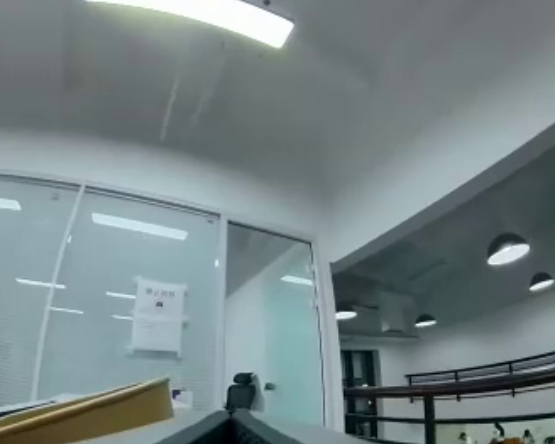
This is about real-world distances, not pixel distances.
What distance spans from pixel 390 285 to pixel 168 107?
5222 millimetres

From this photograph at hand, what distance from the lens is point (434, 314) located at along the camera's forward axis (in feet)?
17.07

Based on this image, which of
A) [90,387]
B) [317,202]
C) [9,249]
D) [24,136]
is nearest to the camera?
[90,387]

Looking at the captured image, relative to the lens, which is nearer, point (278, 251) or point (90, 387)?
point (90, 387)

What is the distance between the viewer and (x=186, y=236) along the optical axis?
71.54 inches

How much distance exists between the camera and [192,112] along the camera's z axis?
8.309ft

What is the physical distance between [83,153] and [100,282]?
3.690 ft

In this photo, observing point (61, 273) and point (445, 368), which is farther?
point (445, 368)

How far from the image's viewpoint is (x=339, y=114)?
9.075 feet

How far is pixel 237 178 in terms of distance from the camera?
94.49 inches

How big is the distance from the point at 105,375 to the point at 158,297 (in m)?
0.58

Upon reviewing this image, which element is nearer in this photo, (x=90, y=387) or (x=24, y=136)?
(x=90, y=387)

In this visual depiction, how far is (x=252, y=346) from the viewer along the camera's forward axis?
1726mm

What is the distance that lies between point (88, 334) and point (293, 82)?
2.70m

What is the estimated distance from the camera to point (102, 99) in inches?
82.22

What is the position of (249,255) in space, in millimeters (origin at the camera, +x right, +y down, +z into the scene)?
(-227, 268, 2101)

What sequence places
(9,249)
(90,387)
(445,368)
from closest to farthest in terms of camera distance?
(90,387) < (9,249) < (445,368)

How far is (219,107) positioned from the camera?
8.537 feet

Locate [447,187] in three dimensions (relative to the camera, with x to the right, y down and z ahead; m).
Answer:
(1.114, -0.266, 1.621)

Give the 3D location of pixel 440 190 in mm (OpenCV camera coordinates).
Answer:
(1088, -245, 1660)

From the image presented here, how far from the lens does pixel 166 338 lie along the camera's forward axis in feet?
4.44

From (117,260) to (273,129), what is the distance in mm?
2126

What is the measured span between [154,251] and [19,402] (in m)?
1.27
